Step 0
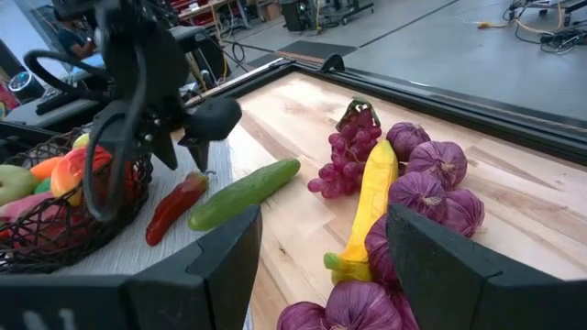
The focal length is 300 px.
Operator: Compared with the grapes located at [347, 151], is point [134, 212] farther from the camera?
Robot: yes
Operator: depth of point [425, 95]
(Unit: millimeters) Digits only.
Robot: 470
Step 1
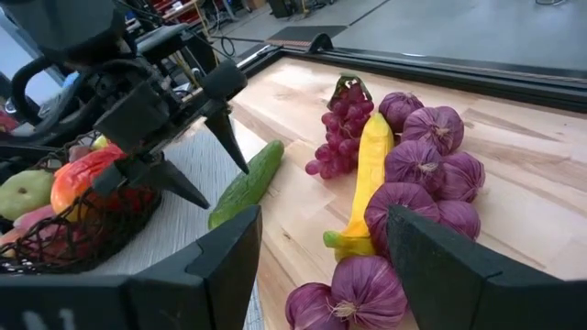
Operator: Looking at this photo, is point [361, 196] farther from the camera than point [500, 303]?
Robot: yes
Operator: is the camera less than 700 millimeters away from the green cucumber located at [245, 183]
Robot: yes
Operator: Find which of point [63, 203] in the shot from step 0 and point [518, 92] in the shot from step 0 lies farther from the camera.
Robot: point [518, 92] in the shot from step 0
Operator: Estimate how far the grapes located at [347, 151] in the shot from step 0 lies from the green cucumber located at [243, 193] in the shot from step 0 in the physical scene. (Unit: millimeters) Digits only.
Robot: 141
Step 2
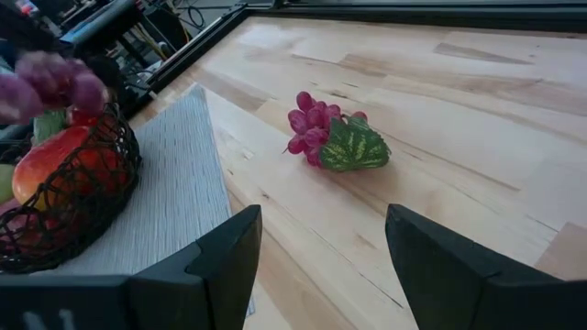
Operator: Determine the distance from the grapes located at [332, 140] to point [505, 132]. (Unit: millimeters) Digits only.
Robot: 140
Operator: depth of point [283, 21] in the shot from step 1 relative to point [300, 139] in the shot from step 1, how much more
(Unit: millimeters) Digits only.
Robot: 4037
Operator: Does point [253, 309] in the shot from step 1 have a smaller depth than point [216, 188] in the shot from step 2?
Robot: yes
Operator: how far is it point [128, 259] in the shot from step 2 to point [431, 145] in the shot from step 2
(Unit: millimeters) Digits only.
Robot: 359
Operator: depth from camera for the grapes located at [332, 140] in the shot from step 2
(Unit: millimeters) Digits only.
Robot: 246
